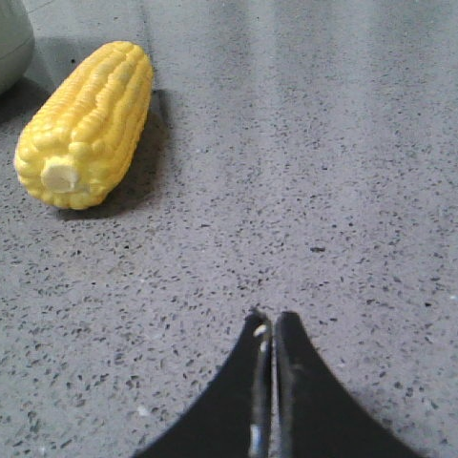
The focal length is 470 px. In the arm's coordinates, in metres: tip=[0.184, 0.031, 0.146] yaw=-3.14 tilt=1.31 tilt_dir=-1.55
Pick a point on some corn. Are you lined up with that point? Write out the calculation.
Corn: at (76, 147)
Spot straight below the gripper: (282, 429)
Gap right in the picture: about -0.083 m
Gap up in the picture: about 0.109 m
Picture right, in the arm's axes = (cos(yaw), sin(yaw)) = (cos(-3.14), sin(-3.14)) = (-1.000, -0.002)
Picture up, in the arm's axes = (-sin(yaw), cos(yaw)) = (0.002, -1.000)
Move = gap right * picture right + gap up * picture up = -0.083 * (-1.000, -0.002) + 0.109 * (0.002, -1.000) = (0.083, -0.109) m
Goal = tip + move = (0.184, 0.031) + (0.083, -0.109) = (0.267, -0.078) m
Length of the move = sqrt(0.083^2 + (-0.109)^2) = 0.137 m
Lined up (within 0.02 m)? 0.137 >= 0.02, so no
